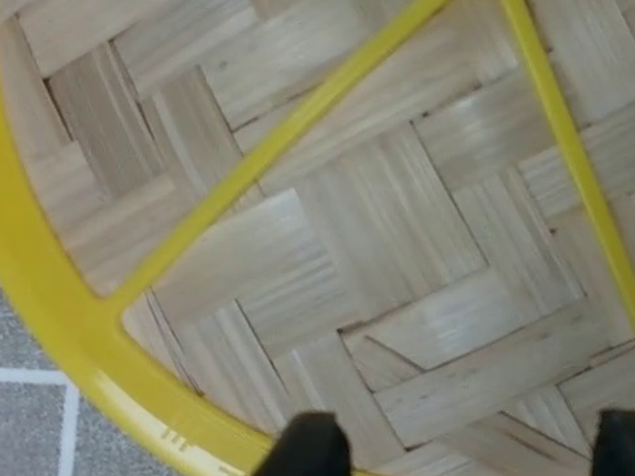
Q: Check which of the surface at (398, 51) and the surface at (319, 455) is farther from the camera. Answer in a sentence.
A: The surface at (398, 51), it's more distant.
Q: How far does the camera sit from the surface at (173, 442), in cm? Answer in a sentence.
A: It's roughly 22.2 cm from the lens.
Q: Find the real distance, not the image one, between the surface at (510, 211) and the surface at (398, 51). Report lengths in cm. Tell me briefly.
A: Looks like 3.5 cm.
